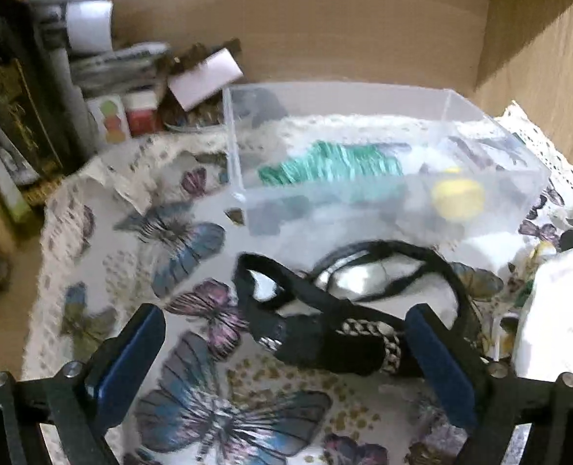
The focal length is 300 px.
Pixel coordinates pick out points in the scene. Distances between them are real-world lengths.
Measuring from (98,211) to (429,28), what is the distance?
1.605 ft

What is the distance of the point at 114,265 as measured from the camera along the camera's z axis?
0.607 feet

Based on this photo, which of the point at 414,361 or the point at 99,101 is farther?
the point at 99,101

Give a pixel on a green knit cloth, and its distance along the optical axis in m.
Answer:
(328, 162), 0.225 m

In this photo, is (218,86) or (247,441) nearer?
(247,441)

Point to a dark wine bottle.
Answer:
(12, 68)

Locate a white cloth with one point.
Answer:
(562, 312)

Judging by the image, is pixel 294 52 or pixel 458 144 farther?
pixel 294 52

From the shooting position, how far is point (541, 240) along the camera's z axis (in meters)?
0.221

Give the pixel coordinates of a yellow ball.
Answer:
(455,198)

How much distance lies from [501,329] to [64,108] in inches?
13.35

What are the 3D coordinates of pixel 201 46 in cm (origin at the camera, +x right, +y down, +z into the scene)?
(-8.7, -19.0, 25.5)

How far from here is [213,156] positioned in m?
0.275

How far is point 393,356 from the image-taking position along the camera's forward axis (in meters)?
0.106

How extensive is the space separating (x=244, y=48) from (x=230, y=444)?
1.261ft

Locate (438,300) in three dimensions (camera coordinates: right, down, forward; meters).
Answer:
(0.085, 0.038, 0.149)

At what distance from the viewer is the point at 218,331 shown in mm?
159

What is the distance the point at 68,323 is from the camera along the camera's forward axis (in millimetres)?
147

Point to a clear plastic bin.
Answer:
(235, 162)

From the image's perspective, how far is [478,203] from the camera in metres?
0.185

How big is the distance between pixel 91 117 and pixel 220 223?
158 millimetres

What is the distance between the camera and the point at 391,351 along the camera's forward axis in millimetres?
106
